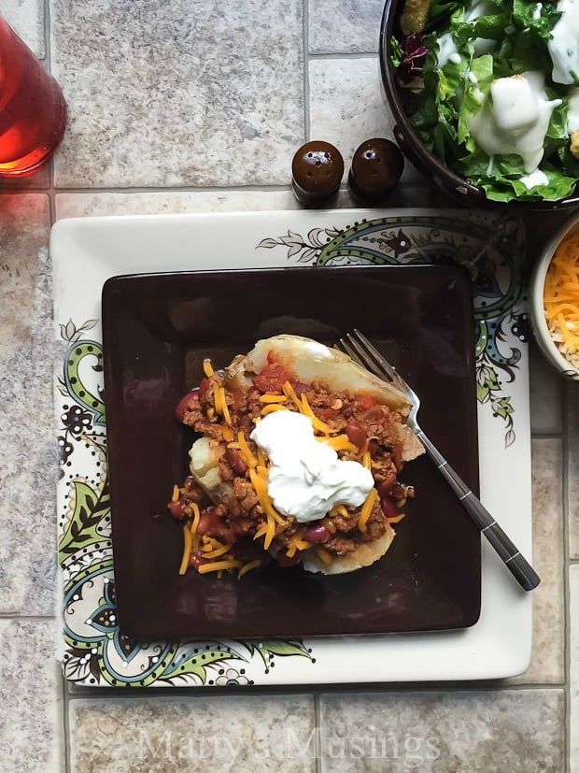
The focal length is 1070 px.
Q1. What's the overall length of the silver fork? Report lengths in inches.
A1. 7.3

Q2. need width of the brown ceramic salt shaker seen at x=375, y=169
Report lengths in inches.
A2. 1.2

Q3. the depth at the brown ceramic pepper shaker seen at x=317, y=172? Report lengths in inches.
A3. 24.2

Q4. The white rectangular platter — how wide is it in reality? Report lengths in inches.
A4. 11.7

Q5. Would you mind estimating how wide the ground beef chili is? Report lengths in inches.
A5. 5.2

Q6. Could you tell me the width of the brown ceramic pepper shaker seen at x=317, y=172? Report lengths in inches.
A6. 1.2

